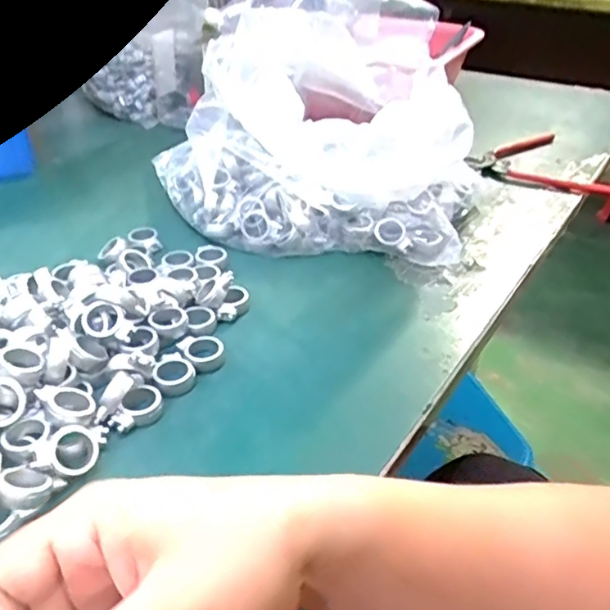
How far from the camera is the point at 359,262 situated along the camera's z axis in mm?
485

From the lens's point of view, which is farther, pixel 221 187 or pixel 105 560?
pixel 221 187

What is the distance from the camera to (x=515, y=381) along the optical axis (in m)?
1.38

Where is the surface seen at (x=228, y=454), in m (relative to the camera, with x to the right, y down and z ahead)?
(-0.042, 0.082, 0.324)

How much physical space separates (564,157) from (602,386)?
3.153 ft

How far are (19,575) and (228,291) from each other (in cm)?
26.9

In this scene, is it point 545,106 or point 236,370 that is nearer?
point 236,370

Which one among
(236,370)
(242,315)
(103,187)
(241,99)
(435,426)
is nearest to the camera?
(236,370)

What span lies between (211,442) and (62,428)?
0.08m

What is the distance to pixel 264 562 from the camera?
192 millimetres

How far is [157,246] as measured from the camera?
49.6 centimetres

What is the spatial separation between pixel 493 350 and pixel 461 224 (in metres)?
0.95

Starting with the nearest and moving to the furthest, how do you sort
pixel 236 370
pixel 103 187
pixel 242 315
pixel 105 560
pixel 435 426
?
pixel 105 560
pixel 236 370
pixel 242 315
pixel 103 187
pixel 435 426

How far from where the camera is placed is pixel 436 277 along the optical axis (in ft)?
1.52

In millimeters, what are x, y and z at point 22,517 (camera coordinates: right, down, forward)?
(-136, 102, 280)

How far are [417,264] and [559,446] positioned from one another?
3.442 feet

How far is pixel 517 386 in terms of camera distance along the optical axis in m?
1.39

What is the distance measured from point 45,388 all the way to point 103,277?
11.6 centimetres

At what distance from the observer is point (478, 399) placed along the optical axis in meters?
0.70

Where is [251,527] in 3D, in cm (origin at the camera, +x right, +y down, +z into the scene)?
(-1.8, 7.5, 19.8)

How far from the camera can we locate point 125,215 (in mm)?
550

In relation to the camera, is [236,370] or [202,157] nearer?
[236,370]

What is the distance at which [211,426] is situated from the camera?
341 millimetres
